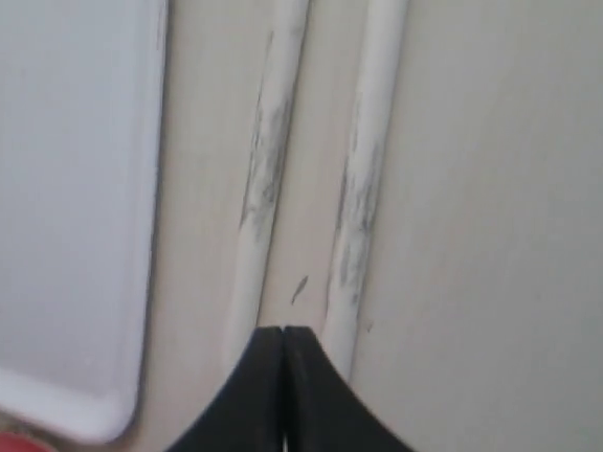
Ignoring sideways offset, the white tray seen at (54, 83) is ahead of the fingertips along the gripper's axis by 15.0 cm.
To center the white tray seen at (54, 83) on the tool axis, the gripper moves 10.6 cm left and 5.0 cm up.
